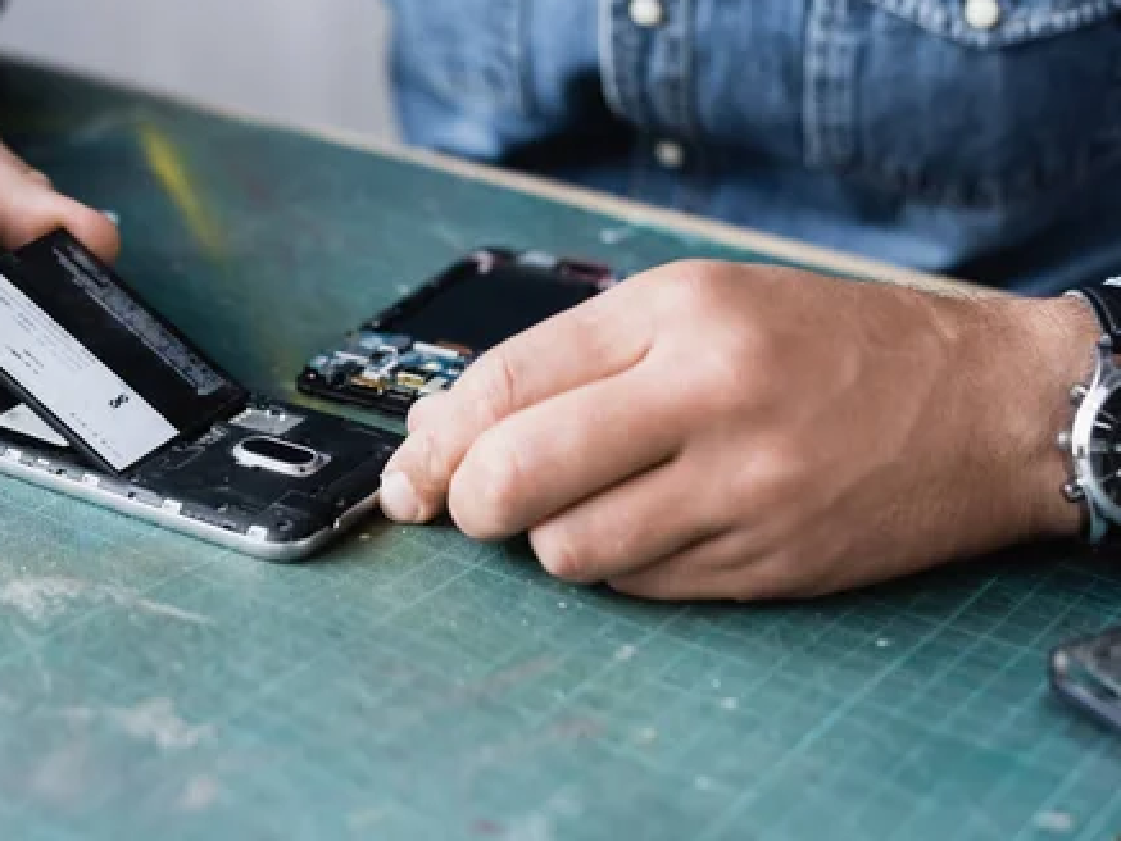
true length of the phone camera cutout:
2.3cm.
depth of the phone camera cutout:
67.8cm.
lens-to-disassembled smartphone near column 121, row 411 distance:
68.4cm.
